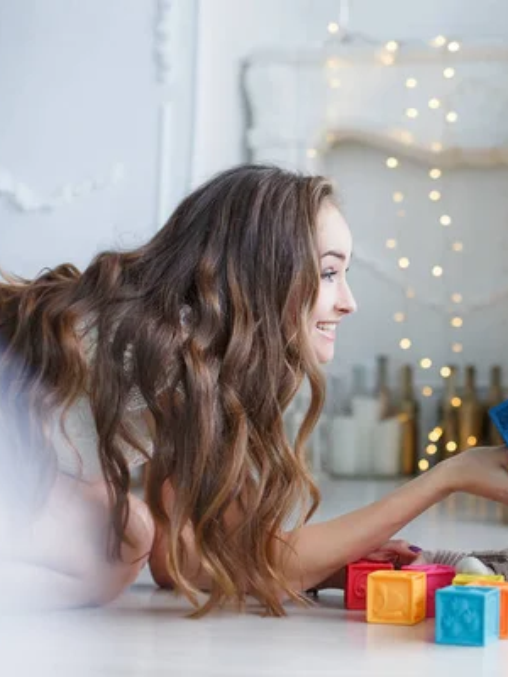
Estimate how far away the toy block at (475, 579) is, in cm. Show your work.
Edge pixels: (452, 579), (505, 580)
True size ≈ 7.1 cm
Size in the image = √((505 - 452)² + (580 - 579)²) = 53 px
Focal length ≈ 1270 px
Distance from the camera = focal length · true size / size in the image = 1270 · 7.1 / 53 = 170.1 cm
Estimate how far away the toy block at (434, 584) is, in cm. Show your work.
Edge pixels: (429, 563), (429, 618)
True size ≈ 7.7 cm
Size in the image = 618 - 563 = 55 px
Distance from the camera = focal length · true size / size in the image = 1270 · 7.7 / 55 = 177.8 cm
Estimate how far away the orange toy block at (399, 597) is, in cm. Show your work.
Edge pixels: (366, 597), (426, 597)
True size ≈ 8.3 cm
Size in the image = 426 - 366 = 60 px
Distance from the camera = focal length · true size / size in the image = 1270 · 8.3 / 60 = 175.7 cm
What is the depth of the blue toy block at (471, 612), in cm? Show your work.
Edge pixels: (434, 616), (499, 615)
True size ≈ 8.2 cm
Size in the image = √((499 - 434)² + (616 - 615)²) = 65 px
Distance from the camera = focal length · true size / size in the image = 1270 · 8.2 / 65 = 160.2 cm
